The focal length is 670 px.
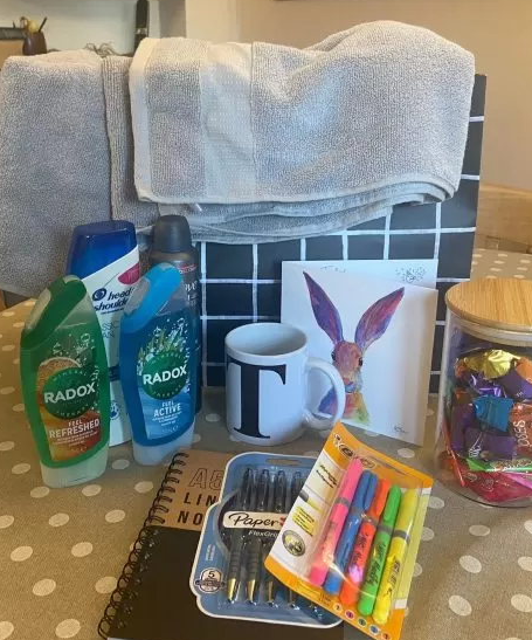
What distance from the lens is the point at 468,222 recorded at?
69cm

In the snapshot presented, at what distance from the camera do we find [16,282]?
2.33ft

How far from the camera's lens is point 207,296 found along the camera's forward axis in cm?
73

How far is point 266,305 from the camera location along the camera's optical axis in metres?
0.74

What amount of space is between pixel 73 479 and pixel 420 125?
0.45m

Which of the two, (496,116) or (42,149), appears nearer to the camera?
(42,149)

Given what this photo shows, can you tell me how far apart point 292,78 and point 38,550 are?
47 centimetres

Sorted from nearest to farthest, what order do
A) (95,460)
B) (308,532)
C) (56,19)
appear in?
(308,532) < (95,460) < (56,19)

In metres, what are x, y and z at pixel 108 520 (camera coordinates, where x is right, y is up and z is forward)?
(-0.13, -0.17, 0.57)

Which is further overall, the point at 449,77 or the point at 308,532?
the point at 449,77

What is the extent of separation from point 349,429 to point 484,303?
20 centimetres

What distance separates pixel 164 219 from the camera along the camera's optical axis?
64 cm

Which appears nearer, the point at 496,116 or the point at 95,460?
the point at 95,460

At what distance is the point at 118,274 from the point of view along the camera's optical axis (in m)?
0.63

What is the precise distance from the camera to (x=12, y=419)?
2.36ft

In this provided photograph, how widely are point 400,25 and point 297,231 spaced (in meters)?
0.22

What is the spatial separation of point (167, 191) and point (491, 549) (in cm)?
43

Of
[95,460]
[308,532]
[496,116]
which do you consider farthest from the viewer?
[496,116]

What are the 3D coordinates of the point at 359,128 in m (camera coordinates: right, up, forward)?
(0.09, 0.18, 0.63)

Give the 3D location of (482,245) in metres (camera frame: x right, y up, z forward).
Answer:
(0.41, 0.14, 1.29)

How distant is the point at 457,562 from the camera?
0.52 meters

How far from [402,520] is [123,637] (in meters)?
0.22

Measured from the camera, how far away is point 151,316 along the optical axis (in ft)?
1.93
